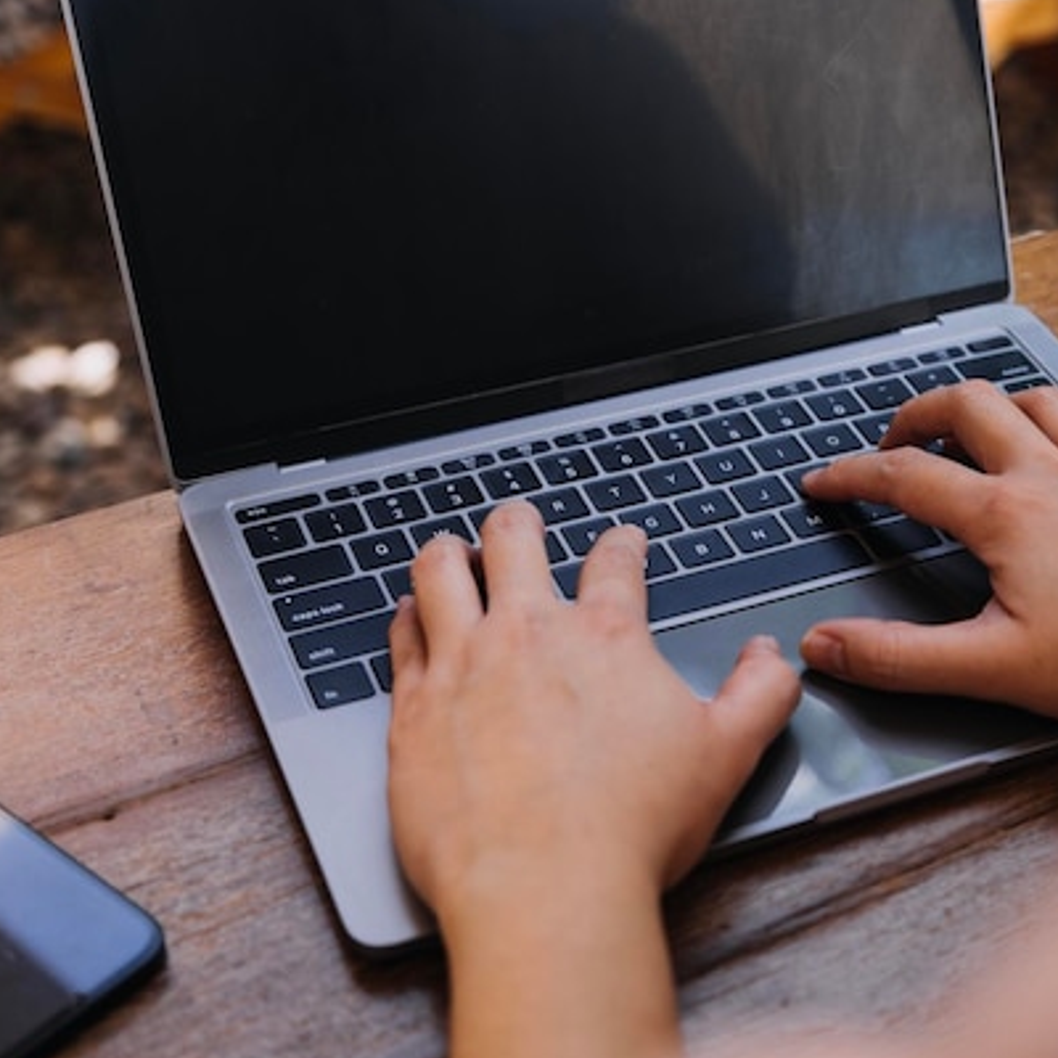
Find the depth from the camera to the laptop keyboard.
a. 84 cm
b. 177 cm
a.
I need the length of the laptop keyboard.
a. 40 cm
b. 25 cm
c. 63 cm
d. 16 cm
b.
